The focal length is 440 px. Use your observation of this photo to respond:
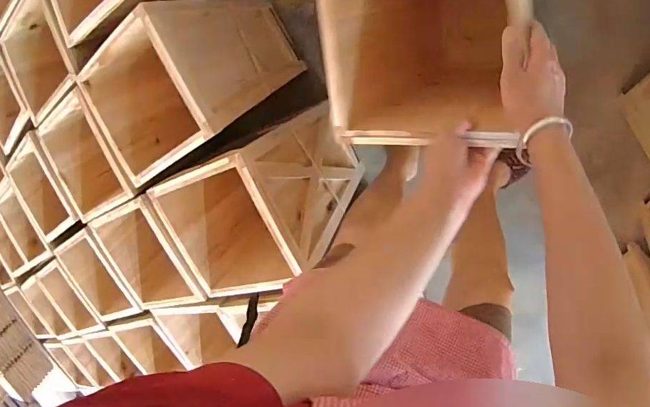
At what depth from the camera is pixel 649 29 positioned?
0.73 m

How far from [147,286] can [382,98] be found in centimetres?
76.8

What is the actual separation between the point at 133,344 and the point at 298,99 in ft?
2.74

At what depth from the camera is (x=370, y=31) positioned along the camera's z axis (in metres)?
0.63

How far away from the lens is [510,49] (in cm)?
39.9

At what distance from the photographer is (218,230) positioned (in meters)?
0.90

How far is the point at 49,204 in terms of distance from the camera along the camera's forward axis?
1.08m

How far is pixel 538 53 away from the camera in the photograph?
15.10 inches

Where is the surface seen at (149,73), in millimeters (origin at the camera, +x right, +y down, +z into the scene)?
(-381, -271, 858)

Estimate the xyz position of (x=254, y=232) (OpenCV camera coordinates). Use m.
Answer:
(-0.155, 0.063, 0.952)

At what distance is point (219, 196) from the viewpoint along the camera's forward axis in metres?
0.91

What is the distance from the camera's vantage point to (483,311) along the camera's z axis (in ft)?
1.90

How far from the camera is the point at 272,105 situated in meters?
1.03

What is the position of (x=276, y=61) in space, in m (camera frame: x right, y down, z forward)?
(-0.107, -0.304, 0.911)
